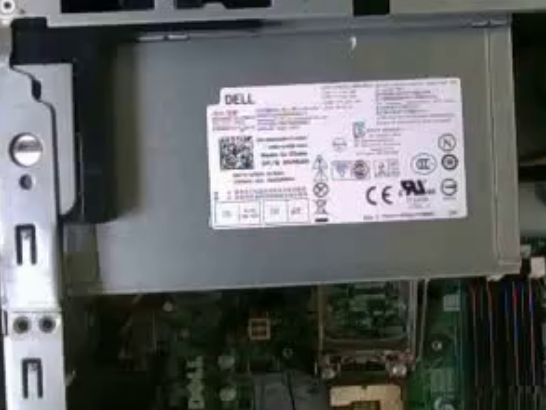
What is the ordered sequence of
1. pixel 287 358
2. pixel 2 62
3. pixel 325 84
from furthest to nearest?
pixel 287 358 > pixel 325 84 > pixel 2 62

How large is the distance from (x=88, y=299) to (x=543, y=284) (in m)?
0.24

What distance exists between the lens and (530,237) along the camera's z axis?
0.39 metres

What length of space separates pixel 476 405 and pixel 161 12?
0.27 metres

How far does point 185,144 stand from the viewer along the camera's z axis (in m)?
0.22

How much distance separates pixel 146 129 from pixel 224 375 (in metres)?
0.18

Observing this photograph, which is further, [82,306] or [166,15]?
[82,306]

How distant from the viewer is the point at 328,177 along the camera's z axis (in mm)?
225

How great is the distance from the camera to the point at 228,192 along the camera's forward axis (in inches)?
8.78

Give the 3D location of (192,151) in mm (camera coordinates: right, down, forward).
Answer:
(-24, -16, 222)

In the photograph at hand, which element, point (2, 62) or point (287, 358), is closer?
point (2, 62)

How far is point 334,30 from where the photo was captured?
22.1 cm

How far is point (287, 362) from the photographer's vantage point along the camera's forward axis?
37.1 centimetres

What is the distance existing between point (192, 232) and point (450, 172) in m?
0.08

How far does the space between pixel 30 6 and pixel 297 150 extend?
0.09 meters

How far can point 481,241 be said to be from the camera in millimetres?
229

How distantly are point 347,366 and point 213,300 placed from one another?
0.244ft

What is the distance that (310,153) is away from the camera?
22.4 centimetres

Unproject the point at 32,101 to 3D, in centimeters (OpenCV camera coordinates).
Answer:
(-6.8, -2.9, 20.3)

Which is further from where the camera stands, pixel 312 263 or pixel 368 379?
pixel 368 379

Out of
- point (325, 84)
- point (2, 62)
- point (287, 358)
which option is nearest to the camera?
point (2, 62)

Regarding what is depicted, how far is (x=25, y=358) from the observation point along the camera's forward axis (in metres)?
0.21

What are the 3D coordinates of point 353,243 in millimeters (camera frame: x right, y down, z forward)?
(24, 11, 227)
